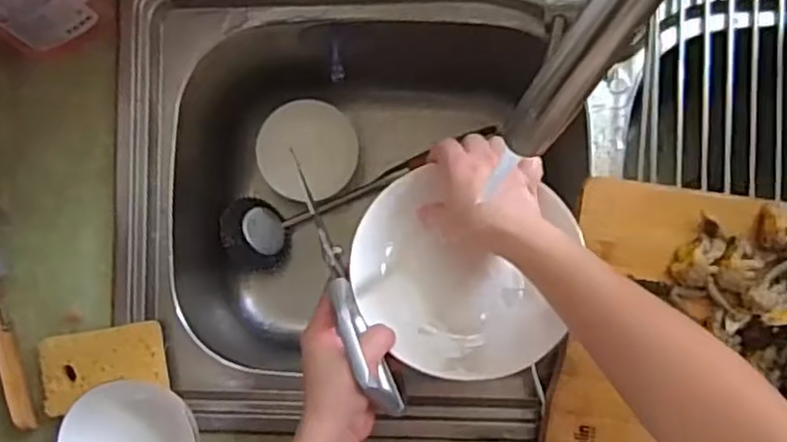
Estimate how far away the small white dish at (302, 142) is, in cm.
78.1
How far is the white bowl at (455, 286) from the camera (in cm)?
53.9
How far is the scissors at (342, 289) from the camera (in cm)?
52.1
